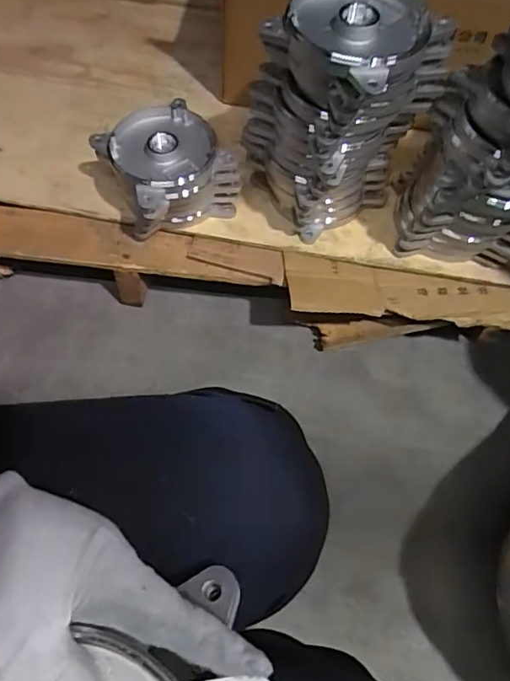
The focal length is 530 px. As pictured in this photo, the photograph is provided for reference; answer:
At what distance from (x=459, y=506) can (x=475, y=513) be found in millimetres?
20

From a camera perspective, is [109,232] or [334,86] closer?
[334,86]

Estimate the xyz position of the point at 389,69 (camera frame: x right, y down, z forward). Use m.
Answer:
(0.120, -0.244, 0.486)

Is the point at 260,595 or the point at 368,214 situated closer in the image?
the point at 260,595

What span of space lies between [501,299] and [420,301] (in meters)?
0.102

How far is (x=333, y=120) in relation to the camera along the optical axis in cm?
53.2

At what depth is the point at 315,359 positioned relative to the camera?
0.753 m

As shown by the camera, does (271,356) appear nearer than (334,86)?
No

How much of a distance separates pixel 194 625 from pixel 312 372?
0.553 meters

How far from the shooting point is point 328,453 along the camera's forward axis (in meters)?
0.698

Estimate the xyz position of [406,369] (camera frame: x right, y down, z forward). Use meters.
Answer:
(0.214, 0.042, 0.754)

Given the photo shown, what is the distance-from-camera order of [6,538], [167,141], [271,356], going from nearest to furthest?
[6,538], [167,141], [271,356]

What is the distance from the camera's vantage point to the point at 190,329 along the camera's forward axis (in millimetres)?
773

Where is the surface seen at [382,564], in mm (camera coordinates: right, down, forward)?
(152, 269, 634)

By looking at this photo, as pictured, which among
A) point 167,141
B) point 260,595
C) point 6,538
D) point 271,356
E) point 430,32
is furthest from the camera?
point 271,356

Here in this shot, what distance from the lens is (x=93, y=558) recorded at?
0.201m

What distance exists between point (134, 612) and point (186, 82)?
81.7cm

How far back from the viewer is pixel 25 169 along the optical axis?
75.2 cm

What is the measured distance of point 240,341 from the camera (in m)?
0.766

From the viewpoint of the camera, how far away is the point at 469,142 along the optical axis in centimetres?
58.8

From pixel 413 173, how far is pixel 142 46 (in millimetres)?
486

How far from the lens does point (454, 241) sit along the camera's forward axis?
0.700 metres

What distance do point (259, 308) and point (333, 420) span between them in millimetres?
202
